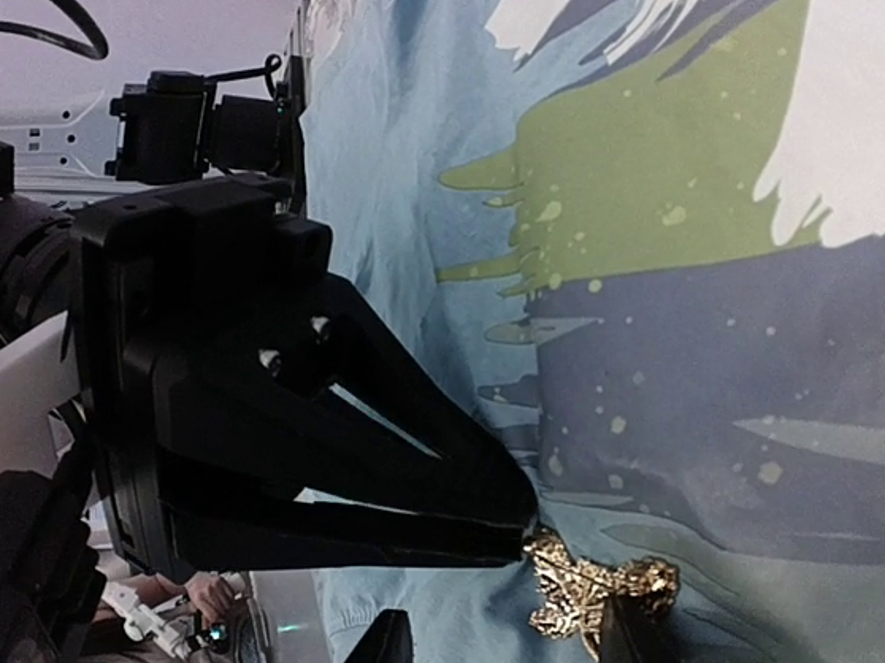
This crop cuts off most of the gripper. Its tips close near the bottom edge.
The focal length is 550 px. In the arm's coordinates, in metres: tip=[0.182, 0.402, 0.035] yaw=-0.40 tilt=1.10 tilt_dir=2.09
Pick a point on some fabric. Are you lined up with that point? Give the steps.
Fabric: pixel (685, 226)
Spot straight below the gripper: (571, 612)
Offset right in the picture ~ 0.031 m
Offset up in the picture ~ 0.072 m
Picture right, in the arm's axes = (cos(yaw), sin(yaw)) = (cos(-0.40), sin(-0.40)) = (0.921, -0.389)
Picture up, in the arm's axes = (-sin(yaw), cos(yaw)) = (0.389, 0.921)
Move = offset right * picture right + offset up * picture up = 0.031 * (0.921, -0.389) + 0.072 * (0.389, 0.921) = (0.057, 0.054) m
Target = tip + move = (0.182, 0.402) + (0.057, 0.054) = (0.239, 0.456) m
Length of the move = sqrt(0.057**2 + 0.054**2) = 0.079 m
Lined up (within 0.02 m)? 0.079 >= 0.02, so no
